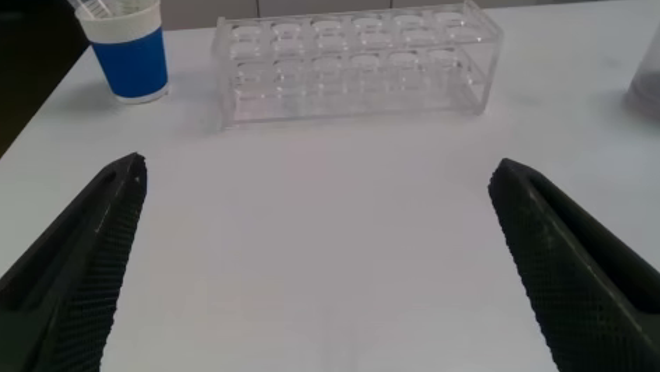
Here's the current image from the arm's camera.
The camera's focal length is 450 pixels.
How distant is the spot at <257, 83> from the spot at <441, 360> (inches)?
10.3 inches
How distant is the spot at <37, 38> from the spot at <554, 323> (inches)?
121.4 inches
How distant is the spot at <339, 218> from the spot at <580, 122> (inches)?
9.5 inches
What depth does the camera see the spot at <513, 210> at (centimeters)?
Depth: 11.3 centimeters.
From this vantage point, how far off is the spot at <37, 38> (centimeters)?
Estimated at 246.0 centimeters.
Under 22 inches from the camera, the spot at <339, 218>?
Yes
